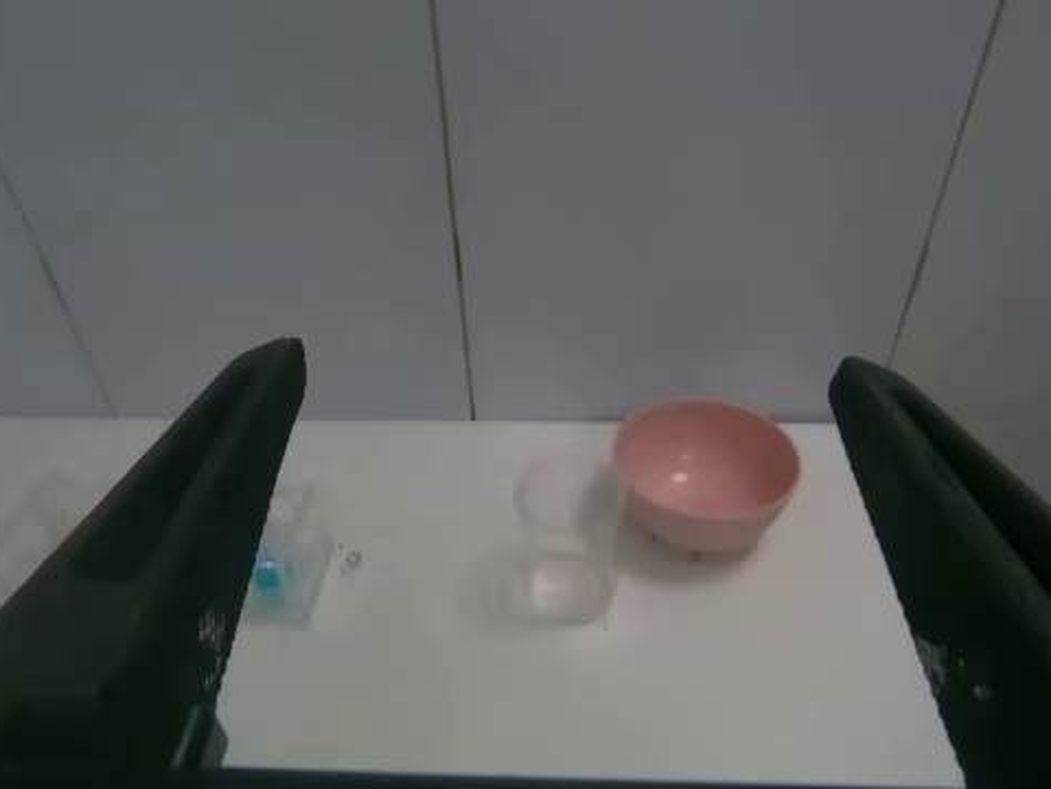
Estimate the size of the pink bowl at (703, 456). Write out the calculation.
True span ≈ 13.9 cm
Edge pixels: (616, 446), (784, 502)
Span in pixels = √((784 - 616)² + (502 - 446)²) = 177 px
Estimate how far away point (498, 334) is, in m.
0.681
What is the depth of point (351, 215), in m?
0.622
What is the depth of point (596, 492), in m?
0.638
